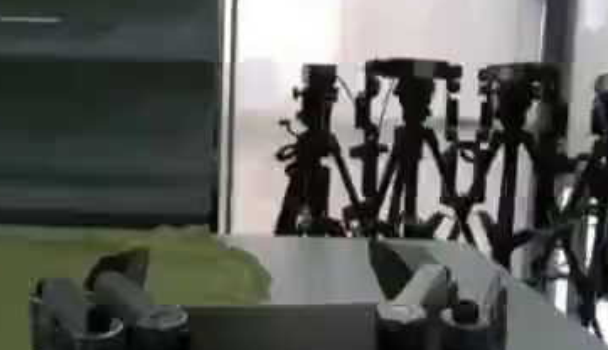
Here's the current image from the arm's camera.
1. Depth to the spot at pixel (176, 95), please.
1.60 metres
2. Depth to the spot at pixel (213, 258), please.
0.67 metres
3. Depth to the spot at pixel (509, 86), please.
1.49 metres
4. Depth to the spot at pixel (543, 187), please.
1.47 metres
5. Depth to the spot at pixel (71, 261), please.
0.62 metres
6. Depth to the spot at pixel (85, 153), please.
1.60 metres
